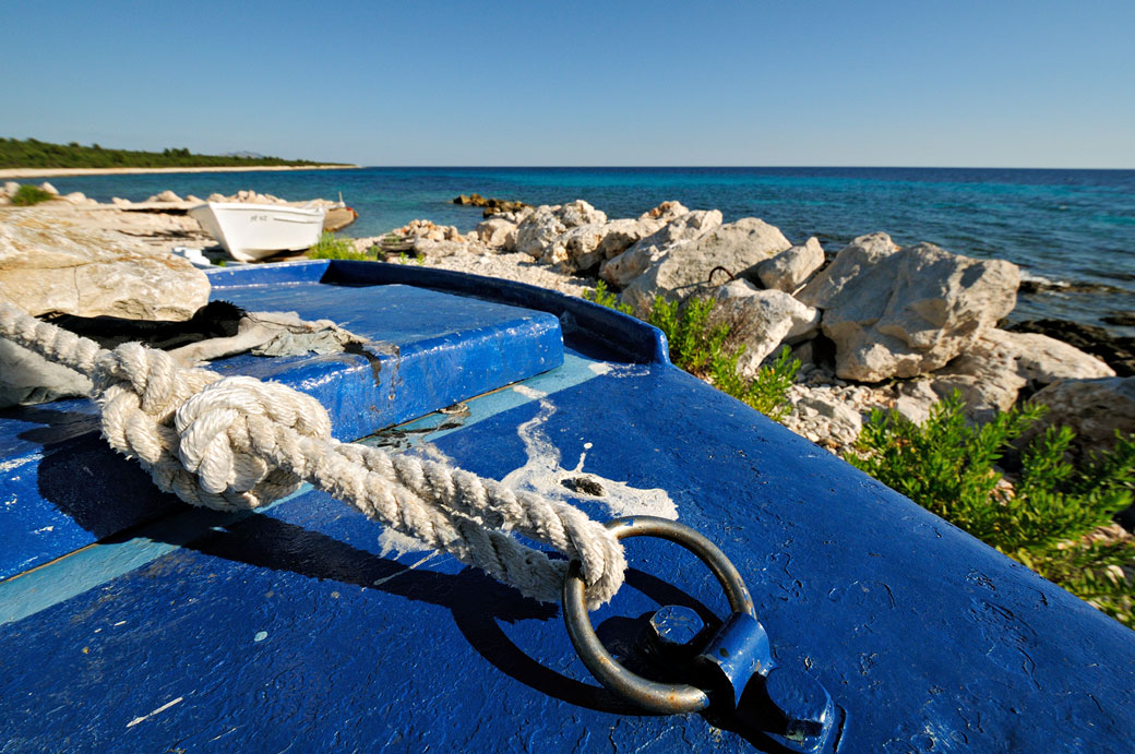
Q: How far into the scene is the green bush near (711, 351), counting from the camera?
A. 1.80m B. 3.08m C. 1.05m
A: A. 1.80m
